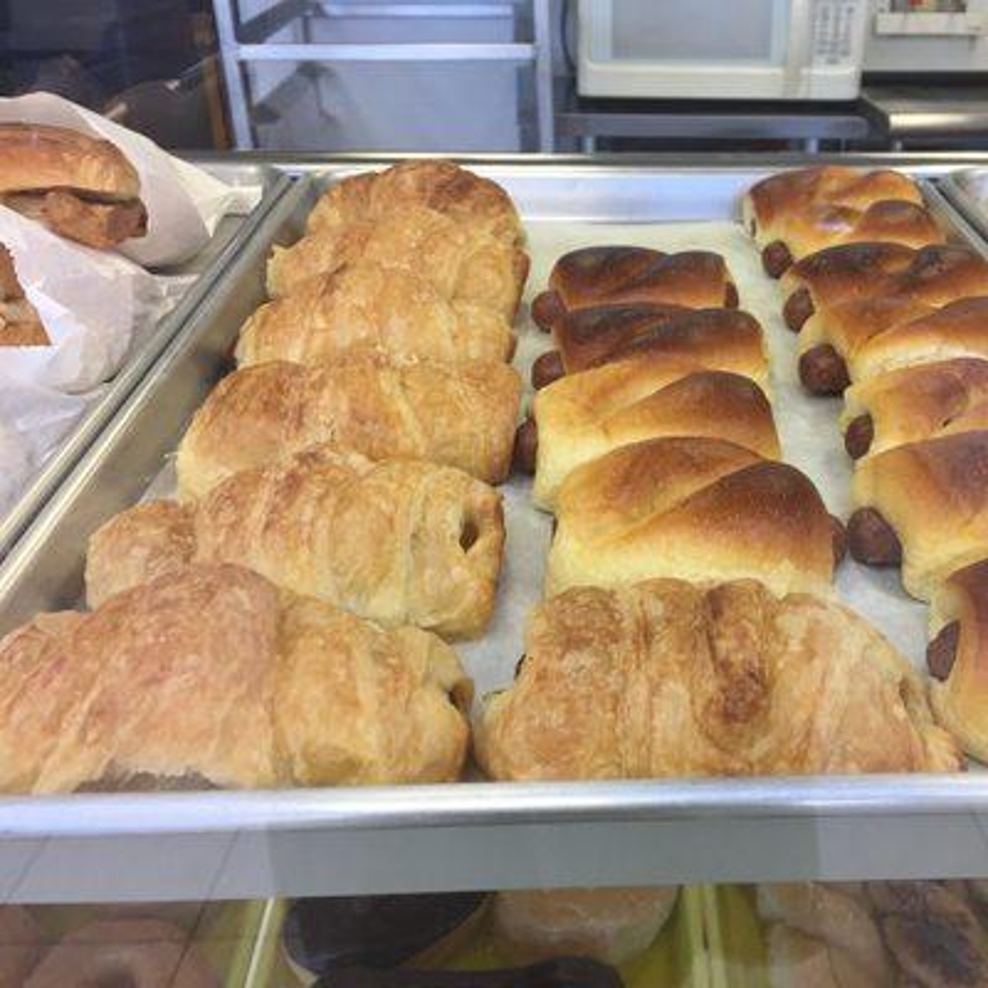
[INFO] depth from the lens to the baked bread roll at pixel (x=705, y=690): 50.0 cm
